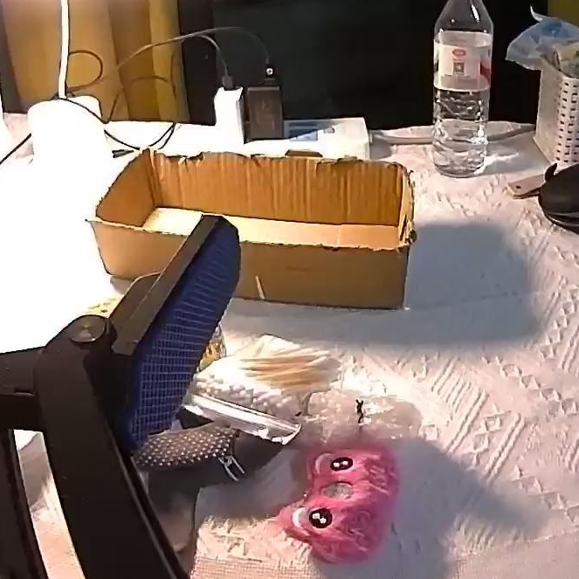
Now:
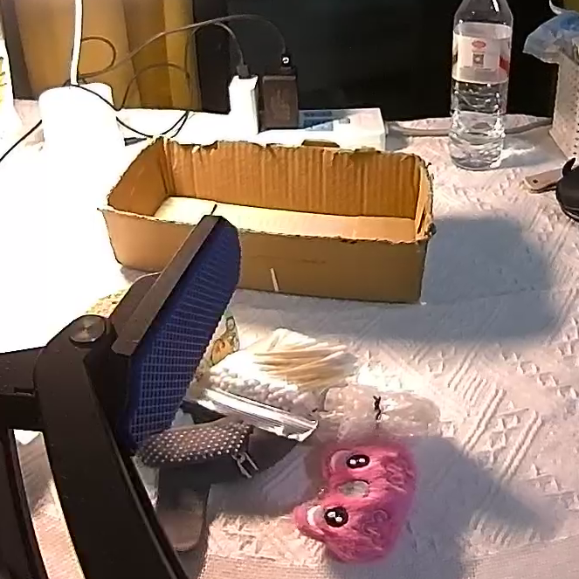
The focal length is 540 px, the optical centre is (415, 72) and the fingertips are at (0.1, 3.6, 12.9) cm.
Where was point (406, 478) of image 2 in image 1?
[389, 479]
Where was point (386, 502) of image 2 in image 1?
[369, 503]
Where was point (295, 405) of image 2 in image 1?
[279, 409]
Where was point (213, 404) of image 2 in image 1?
[200, 409]
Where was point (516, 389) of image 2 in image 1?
[499, 391]
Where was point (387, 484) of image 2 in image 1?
[370, 485]
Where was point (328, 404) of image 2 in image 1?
[312, 408]
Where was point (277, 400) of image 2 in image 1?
[261, 404]
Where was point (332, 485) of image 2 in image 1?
[316, 488]
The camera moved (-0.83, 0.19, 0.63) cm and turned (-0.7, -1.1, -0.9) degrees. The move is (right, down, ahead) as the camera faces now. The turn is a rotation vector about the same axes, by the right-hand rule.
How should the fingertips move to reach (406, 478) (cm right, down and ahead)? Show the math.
Match in image 1: (389, 479)
Lens distortion: too large to triangulate
Depth ≈ 22.2 cm
Right of the camera ≈ -0.5 cm
Down from the camera ≈ 21.1 cm
Offset = (right, down, depth) - fingertips = (-0.5, 21.1, 22.2) - (0.1, 3.6, 12.9) = (-0.6, 17.5, 9.3) cm
If I closed now, would that point be between the fingertips? no
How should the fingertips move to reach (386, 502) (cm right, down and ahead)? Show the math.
Match in image 1: (369, 503)
Lens distortion: too large to triangulate
Depth ≈ 20.3 cm
Right of the camera ≈ -1.4 cm
Down from the camera ≈ 21.2 cm
Offset = (right, down, depth) - fingertips = (-1.4, 21.2, 20.3) - (0.1, 3.6, 12.9) = (-1.5, 17.6, 7.4) cm
If I closed now, would that point be between the fingertips? no
